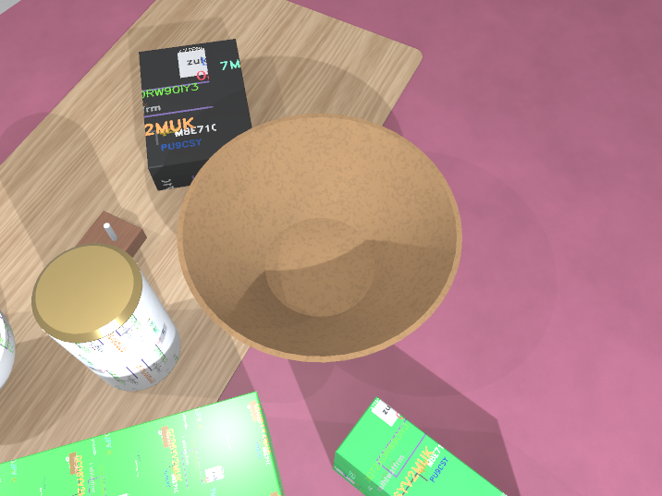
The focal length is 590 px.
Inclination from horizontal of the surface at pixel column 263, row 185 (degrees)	51
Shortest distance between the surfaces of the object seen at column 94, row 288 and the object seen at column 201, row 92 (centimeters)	12
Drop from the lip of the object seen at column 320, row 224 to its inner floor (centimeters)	7
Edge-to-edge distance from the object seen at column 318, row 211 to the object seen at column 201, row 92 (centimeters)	3
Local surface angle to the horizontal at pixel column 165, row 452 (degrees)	0
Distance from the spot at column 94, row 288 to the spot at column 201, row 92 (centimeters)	25
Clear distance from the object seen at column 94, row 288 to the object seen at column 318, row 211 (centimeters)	2
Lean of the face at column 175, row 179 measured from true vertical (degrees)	0
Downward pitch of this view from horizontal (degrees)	62
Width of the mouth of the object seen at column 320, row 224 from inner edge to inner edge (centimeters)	20
